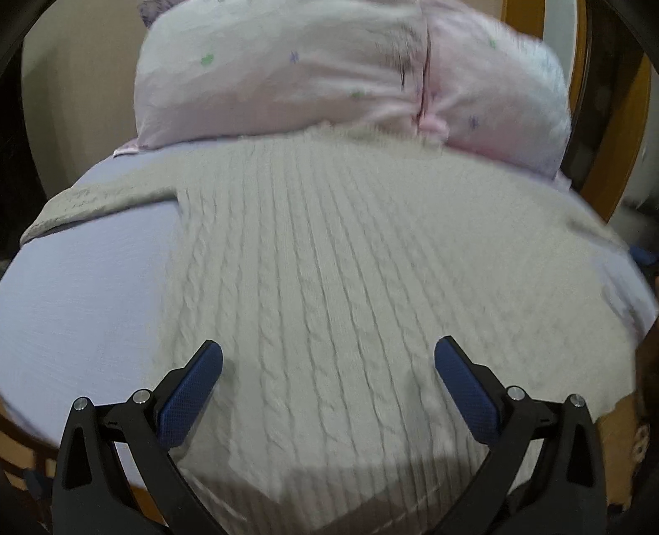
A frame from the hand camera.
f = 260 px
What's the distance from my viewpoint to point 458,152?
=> That's 0.414 m.
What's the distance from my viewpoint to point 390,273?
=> That's 0.172 m.
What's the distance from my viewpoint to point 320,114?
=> That's 0.343 m.
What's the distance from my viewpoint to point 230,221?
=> That's 0.198 m.
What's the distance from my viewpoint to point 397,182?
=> That's 0.276 m.
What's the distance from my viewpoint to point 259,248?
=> That's 0.179 m.
